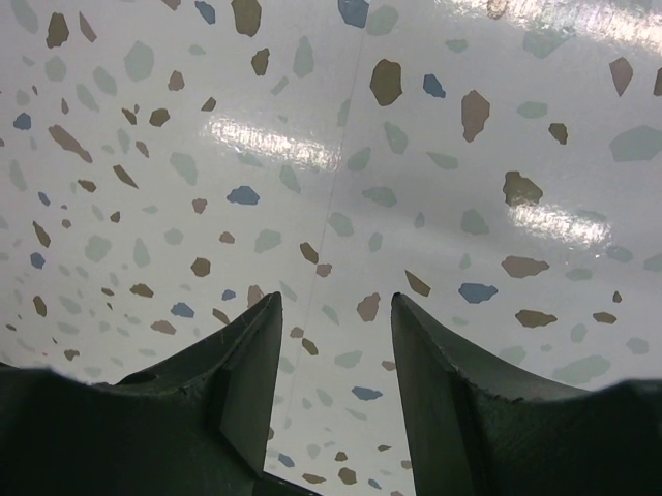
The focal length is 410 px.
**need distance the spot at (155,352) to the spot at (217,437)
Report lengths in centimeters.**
~26.2 centimeters

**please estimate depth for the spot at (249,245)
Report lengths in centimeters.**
~23.7 centimeters

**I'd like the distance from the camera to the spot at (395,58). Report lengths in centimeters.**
~17.4 centimeters

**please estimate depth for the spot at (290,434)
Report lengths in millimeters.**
~302 millimeters

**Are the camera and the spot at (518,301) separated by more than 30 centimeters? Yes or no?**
no

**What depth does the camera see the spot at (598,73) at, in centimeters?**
~15.7 centimeters

